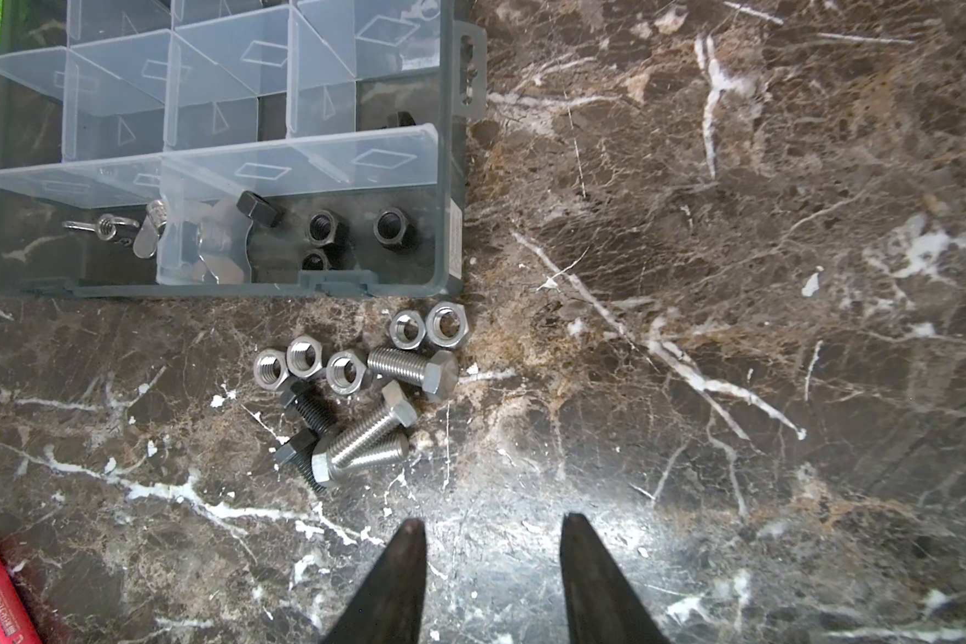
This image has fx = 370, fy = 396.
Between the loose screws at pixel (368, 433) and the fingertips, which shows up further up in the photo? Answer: the loose screws at pixel (368, 433)
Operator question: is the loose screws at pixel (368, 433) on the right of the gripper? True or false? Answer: false
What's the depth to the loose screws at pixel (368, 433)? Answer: roughly 19.6 cm
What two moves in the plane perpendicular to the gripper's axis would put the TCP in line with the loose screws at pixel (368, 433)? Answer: left 6.5 cm, down 4.8 cm
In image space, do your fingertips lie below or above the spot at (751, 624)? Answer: above
